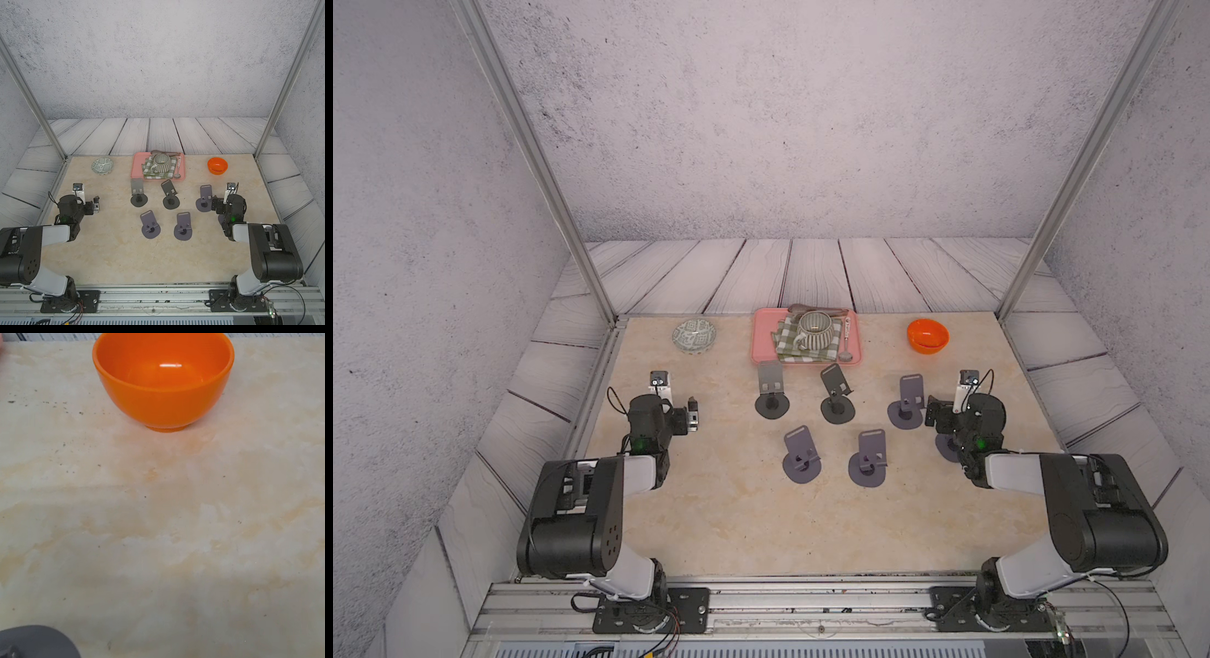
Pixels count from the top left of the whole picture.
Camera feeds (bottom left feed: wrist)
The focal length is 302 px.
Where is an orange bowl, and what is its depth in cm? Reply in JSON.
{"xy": [163, 370], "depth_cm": 27.5}
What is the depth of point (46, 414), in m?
0.267
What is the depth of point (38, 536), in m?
0.198
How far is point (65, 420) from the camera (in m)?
0.263
